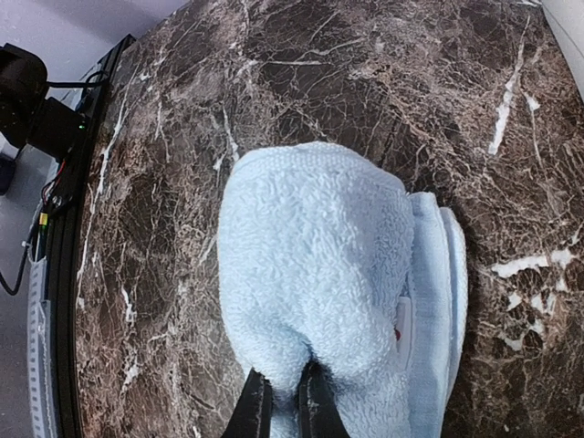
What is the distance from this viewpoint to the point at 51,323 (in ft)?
0.787

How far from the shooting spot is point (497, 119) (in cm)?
12.4

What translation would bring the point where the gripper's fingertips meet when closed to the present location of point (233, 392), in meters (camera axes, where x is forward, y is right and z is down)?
(0.047, -0.026, 0.035)

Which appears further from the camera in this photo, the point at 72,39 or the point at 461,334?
the point at 72,39

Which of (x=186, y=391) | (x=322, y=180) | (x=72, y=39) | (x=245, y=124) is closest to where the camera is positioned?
(x=322, y=180)

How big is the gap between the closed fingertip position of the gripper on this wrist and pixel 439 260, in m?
0.070

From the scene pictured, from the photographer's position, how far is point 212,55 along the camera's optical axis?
0.251 m

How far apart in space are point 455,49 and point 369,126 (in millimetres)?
76

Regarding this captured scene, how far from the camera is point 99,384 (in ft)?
0.608

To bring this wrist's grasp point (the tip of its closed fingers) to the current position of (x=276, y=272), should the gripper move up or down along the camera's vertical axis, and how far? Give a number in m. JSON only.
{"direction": "up", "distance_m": 0.038}

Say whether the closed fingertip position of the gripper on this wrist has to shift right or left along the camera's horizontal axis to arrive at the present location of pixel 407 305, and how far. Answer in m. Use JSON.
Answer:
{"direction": "right", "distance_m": 0.045}

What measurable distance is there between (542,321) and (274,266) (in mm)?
109

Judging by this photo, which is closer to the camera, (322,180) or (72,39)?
(322,180)

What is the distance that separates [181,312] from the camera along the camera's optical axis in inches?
6.74

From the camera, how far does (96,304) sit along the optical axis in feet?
0.699

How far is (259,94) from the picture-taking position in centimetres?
20.1

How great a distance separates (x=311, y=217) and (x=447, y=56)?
0.142 meters

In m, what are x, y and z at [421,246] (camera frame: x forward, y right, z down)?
(0.110, 0.052, 0.010)

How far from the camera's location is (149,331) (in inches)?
7.01

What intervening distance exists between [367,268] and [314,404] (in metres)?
0.040

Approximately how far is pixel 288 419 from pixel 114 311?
0.571 feet

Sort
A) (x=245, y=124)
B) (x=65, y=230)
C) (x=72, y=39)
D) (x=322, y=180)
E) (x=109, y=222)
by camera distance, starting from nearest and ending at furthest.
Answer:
(x=322, y=180) < (x=245, y=124) < (x=109, y=222) < (x=65, y=230) < (x=72, y=39)

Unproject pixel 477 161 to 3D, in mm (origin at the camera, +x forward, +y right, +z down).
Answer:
(123, 89, -27)

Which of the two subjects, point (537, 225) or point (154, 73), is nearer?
point (537, 225)

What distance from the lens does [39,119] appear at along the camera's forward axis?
25.6cm

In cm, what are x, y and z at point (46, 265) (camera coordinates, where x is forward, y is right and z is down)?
(27.7, -26.4, 5.1)

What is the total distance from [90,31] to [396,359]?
588 mm
